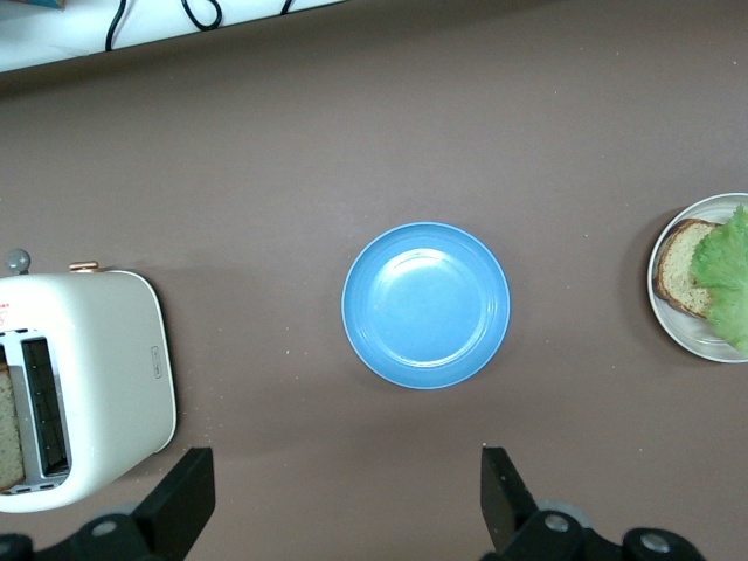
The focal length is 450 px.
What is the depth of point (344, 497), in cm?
57.0
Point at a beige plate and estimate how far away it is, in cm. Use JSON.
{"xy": [690, 332], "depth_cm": 54.2}
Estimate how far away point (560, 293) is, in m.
0.555
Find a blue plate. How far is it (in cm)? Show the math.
Position in the image: (424, 291)
Edge pixels: (341, 305), (508, 305)
Size in pixels = 508 − 341 = 167 px
True size ≈ 19.9 cm
Depth = focal length × true size / size in pixels = 450 × 19.9 / 167 = 53.6 cm
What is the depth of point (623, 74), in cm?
54.6
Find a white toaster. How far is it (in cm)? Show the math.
Position in the image: (82, 332)
Edge pixels: (12, 387), (172, 387)
Size in pixels = 172 − 12 = 160 px
True size ≈ 16.1 cm
Depth = focal length × true size / size in pixels = 450 × 16.1 / 160 = 45.3 cm
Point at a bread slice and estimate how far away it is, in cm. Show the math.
Position in the image: (673, 283)
Edge pixels: (679, 310), (690, 219)
Size in pixels = √((690 − 679)² + (310 − 219)²) = 92 px
True size ≈ 10.7 cm
Depth = focal length × true size / size in pixels = 450 × 10.7 / 92 = 52.3 cm
